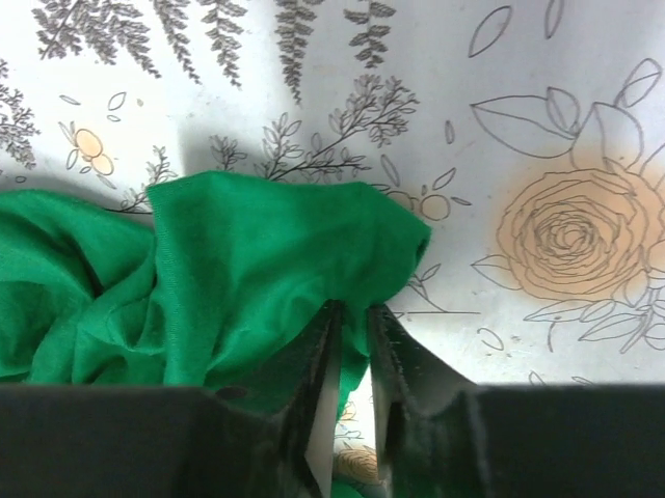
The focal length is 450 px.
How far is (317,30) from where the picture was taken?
110 mm

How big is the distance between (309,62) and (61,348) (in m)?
0.149

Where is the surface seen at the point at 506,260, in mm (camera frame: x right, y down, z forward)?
(50, 3, 126)

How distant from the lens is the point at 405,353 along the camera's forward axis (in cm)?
9.6

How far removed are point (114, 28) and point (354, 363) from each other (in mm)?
122

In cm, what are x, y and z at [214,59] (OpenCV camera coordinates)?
(-3.1, -5.1, 12.2)

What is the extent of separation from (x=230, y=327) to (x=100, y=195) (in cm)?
6.7

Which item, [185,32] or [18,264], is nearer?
[185,32]

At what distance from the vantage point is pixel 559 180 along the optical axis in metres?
0.110

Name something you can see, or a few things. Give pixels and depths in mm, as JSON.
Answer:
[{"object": "shirt", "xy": [255, 249], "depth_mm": 138}]

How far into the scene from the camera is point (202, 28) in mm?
119

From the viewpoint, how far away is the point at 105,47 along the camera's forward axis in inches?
5.16

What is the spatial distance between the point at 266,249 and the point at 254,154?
0.093 ft

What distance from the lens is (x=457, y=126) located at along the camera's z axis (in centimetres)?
11.1

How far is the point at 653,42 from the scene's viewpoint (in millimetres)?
90

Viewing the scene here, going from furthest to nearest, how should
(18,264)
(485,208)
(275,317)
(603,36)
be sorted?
1. (18,264)
2. (275,317)
3. (485,208)
4. (603,36)

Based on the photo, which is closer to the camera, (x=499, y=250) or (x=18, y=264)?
(x=499, y=250)

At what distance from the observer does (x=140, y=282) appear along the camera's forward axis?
153 millimetres
